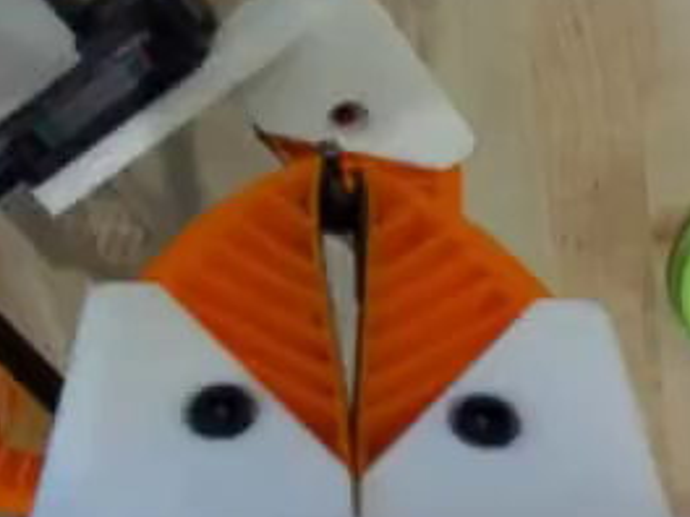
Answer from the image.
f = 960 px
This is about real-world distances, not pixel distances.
1. Judging from the image, how far is the spot at (633, 497) from the spot at (111, 275)?
about 0.337 m
2. How far off is the spot at (649, 108) from whoever took this picture?
about 0.419 m
3. Could you estimate how much farther the spot at (670, 458) is from the camera than the spot at (633, 497)?
about 0.380 m
